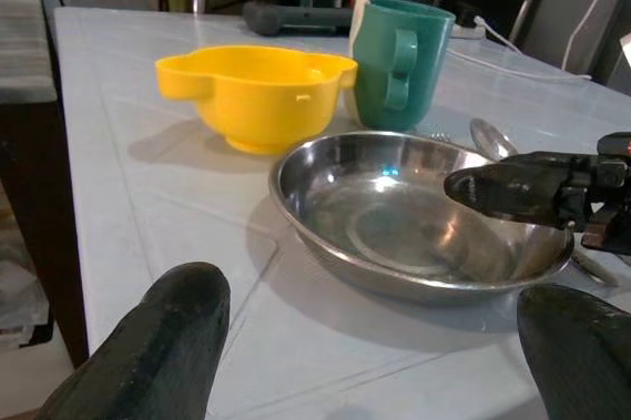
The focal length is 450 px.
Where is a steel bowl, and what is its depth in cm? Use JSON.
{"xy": [363, 198], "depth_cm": 28.7}
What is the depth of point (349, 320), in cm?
20.5
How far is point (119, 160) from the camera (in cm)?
29.6
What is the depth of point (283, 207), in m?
0.210
